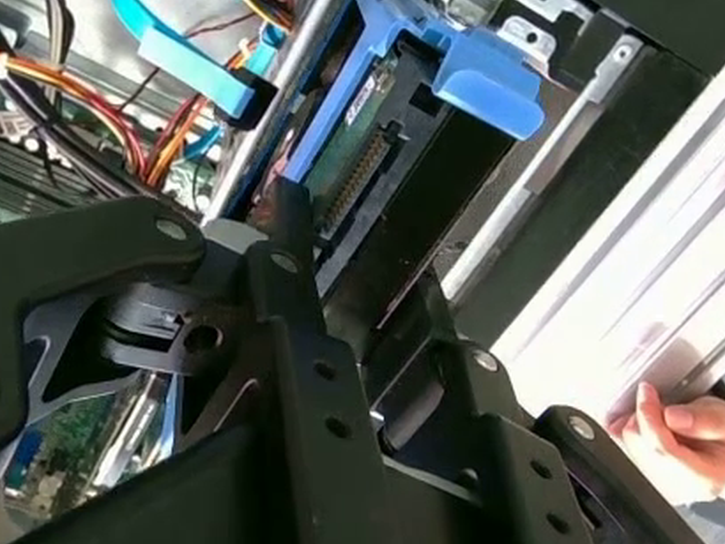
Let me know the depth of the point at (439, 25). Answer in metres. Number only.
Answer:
0.13
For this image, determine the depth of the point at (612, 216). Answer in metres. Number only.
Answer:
0.43
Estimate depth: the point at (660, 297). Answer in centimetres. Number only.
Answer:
46
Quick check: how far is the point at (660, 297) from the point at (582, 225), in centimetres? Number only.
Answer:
26
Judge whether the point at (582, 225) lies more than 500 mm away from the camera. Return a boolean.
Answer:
False
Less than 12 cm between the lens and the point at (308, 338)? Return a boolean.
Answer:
True
